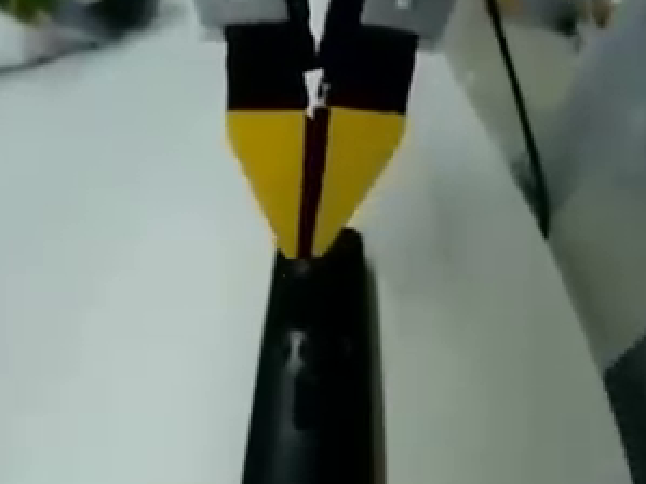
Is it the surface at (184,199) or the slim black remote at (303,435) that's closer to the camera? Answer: the slim black remote at (303,435)
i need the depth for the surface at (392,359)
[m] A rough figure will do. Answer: 0.17 metres
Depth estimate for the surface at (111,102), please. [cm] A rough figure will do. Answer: 37 centimetres
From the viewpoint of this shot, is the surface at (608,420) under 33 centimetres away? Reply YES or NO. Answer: YES
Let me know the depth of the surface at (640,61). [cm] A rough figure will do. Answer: 20 centimetres
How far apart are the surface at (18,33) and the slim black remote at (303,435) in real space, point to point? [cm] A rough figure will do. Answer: 61 centimetres
